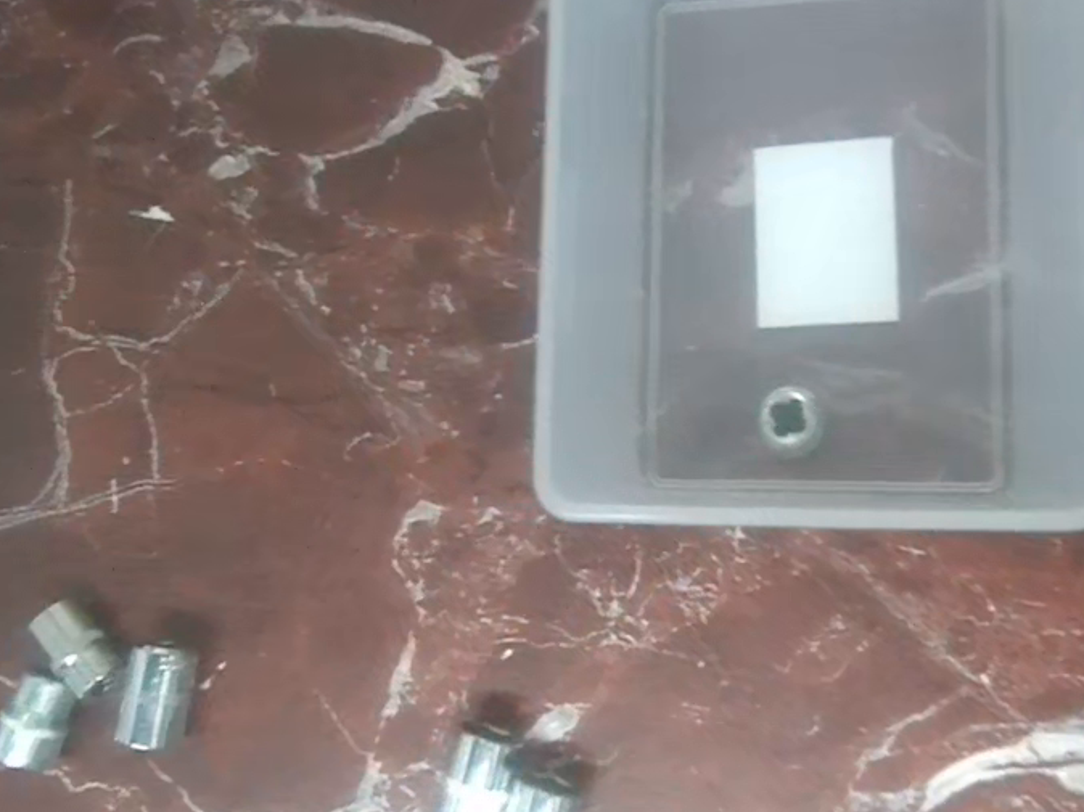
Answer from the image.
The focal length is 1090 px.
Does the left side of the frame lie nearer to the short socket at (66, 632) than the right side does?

Yes

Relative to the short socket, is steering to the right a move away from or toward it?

Away from

